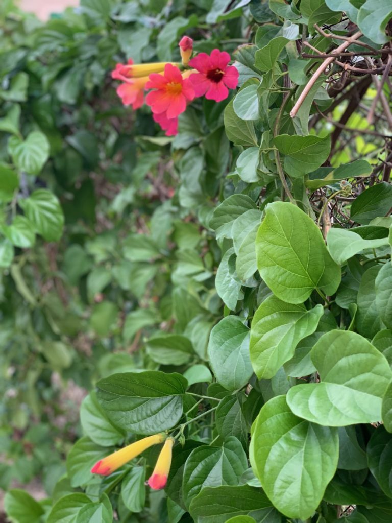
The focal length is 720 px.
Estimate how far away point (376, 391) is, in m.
0.358
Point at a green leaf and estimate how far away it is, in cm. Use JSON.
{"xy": [292, 458], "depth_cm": 37.3}
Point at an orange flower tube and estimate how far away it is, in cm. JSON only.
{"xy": [125, 455], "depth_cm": 45.6}
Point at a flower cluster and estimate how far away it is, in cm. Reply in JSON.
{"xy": [175, 83], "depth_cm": 53.6}
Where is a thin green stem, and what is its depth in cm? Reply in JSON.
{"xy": [203, 396], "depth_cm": 47.4}
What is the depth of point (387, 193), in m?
0.459
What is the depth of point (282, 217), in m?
0.401
